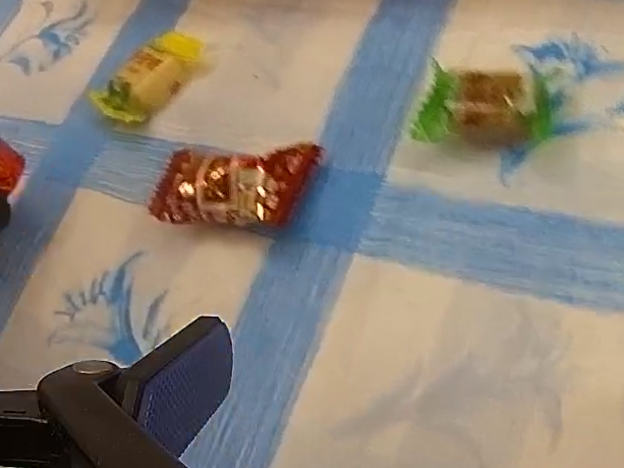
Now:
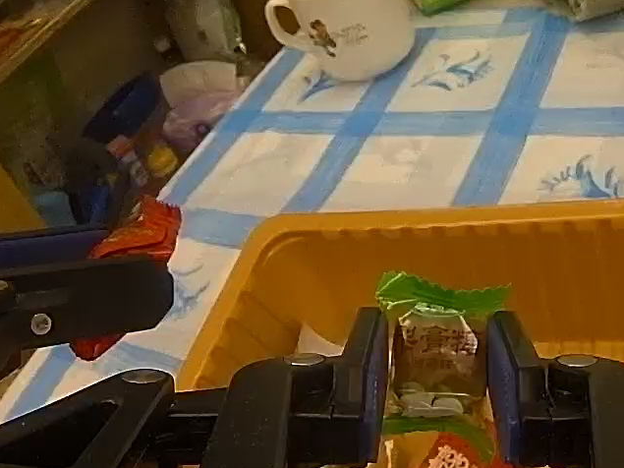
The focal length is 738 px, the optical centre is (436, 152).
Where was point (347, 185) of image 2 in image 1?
out of view
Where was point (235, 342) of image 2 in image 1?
out of view
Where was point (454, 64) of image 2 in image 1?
out of view
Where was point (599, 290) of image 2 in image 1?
out of view
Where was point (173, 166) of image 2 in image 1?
out of view
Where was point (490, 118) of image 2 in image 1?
out of view
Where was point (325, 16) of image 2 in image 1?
out of view
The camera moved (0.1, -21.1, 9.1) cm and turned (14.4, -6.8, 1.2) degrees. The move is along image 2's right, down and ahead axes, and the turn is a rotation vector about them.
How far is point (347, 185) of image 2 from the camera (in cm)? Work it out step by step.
Same point in image 1: out of view, so can't triangulate
Depth ≈ 47.5 cm
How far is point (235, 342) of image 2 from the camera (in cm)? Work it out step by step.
Same point in image 1: out of view, so can't triangulate
Depth ≈ 32.0 cm
